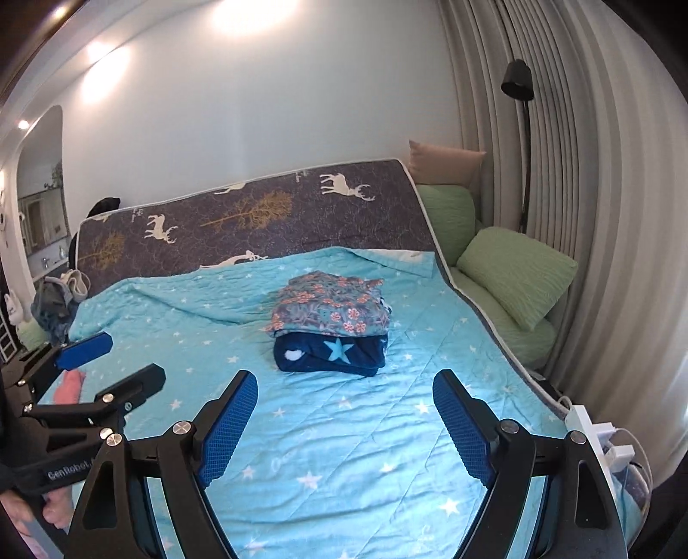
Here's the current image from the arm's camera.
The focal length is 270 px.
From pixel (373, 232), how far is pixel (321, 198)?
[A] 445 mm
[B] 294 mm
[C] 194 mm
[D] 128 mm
B
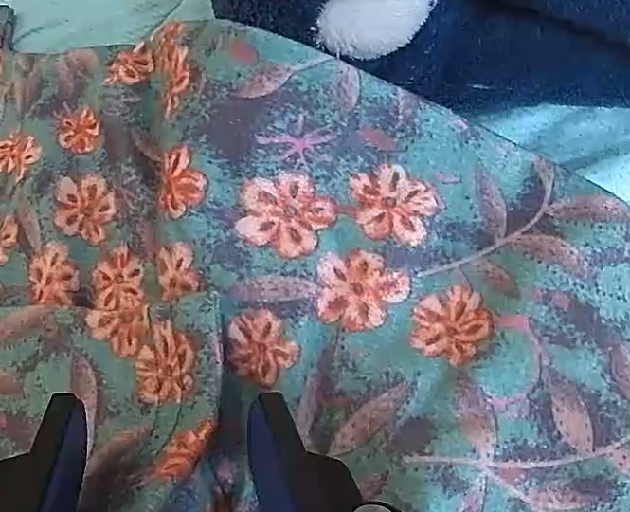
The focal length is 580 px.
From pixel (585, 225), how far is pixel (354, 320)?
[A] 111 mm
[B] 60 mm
B
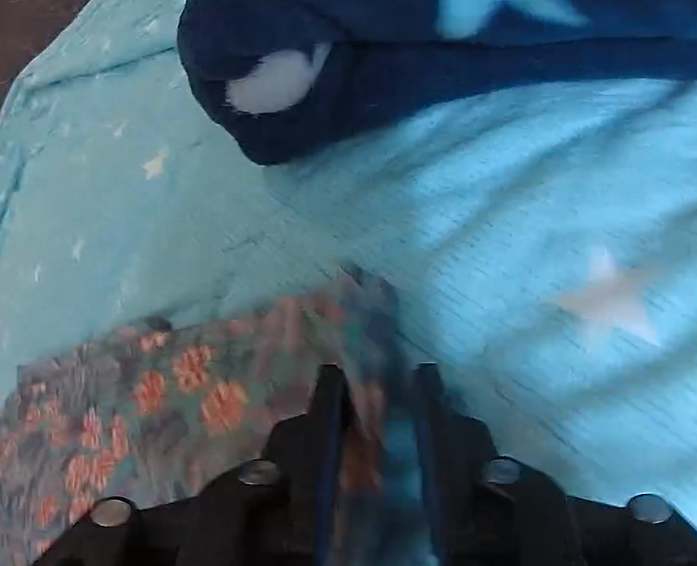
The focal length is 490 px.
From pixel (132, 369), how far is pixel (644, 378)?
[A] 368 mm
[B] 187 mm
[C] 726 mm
B
